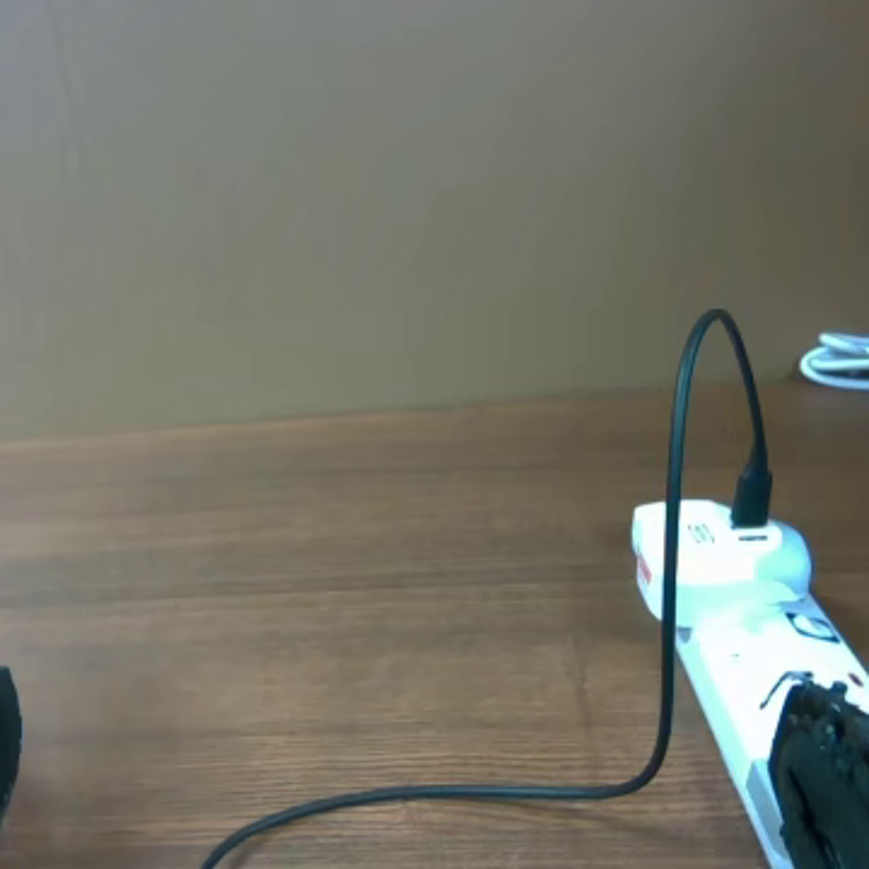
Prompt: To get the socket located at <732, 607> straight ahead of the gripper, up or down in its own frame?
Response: down

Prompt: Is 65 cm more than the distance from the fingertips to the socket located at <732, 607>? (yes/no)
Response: yes

